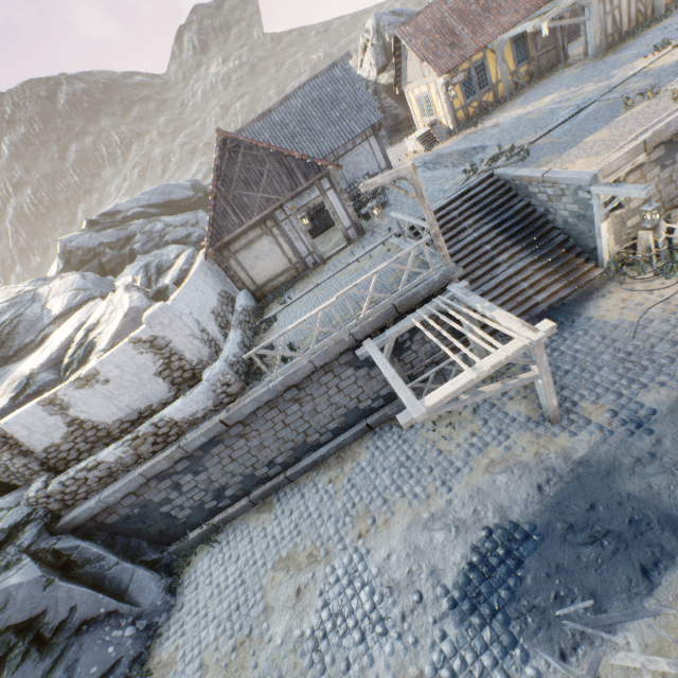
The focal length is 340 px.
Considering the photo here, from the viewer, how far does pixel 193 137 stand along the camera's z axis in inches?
2849

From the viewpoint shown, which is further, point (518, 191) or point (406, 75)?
point (406, 75)

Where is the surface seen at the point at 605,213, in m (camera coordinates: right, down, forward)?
(7.68, -3.62, 9.77)

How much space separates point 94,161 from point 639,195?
102 meters

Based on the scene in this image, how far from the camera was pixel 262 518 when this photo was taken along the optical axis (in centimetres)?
1070

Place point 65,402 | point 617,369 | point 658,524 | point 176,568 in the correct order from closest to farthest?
point 658,524 < point 617,369 < point 65,402 < point 176,568

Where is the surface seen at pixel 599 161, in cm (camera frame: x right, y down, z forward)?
(745, -508, 971)

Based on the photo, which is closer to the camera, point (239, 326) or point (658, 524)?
point (658, 524)

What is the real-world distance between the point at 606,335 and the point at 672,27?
51.8 ft

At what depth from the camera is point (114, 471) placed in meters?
10.1

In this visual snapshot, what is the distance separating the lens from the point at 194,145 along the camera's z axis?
227 feet

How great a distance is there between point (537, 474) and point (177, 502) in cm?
1037

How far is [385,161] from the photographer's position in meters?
18.7

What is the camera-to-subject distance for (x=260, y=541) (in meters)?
10.1

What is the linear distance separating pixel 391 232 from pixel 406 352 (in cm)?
545

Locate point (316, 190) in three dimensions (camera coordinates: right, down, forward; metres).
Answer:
(-0.90, -5.90, 13.45)

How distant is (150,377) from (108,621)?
6679 mm

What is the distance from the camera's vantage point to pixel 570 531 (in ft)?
22.0

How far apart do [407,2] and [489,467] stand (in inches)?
4024

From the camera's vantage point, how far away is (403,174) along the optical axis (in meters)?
8.24

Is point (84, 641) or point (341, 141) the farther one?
point (341, 141)

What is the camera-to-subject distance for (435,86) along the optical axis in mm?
18234

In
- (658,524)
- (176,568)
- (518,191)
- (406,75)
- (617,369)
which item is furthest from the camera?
(406,75)
